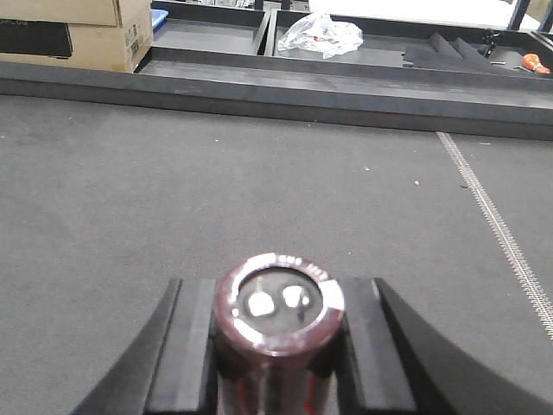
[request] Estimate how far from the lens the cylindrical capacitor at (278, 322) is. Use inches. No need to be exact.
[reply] Maybe 4in.
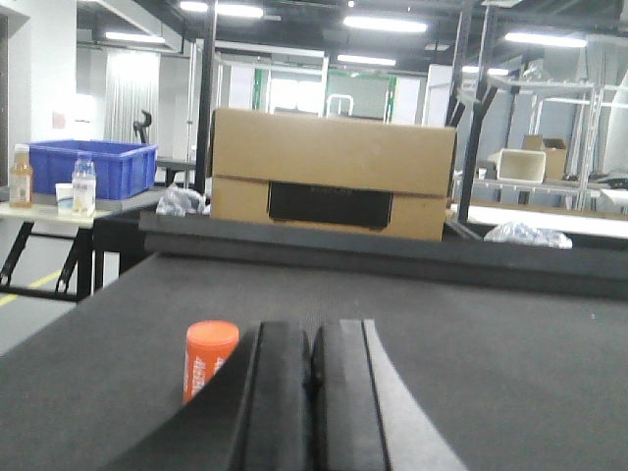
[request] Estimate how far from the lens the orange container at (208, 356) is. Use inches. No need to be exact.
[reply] Maybe 16in.
